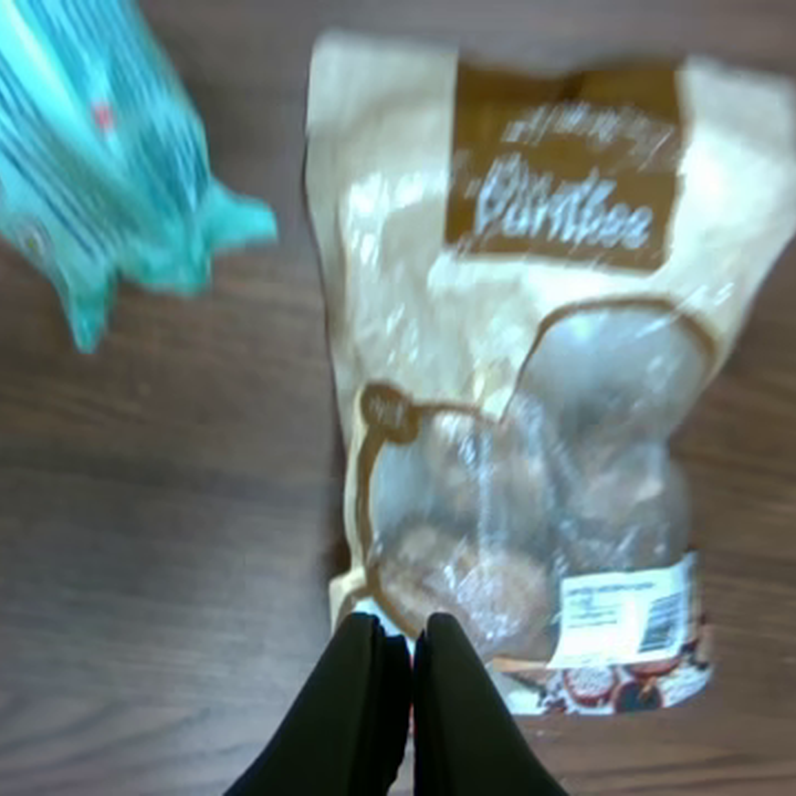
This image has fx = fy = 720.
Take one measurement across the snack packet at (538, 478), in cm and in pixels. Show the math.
Physical size ≈ 20.8 cm
Edges: (522, 713), (566, 75)
Size in the image = √((566 − 522)² + (713 − 75)²) = 640 px
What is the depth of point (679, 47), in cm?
23.1
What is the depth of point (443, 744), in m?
0.064
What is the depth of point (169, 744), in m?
0.261
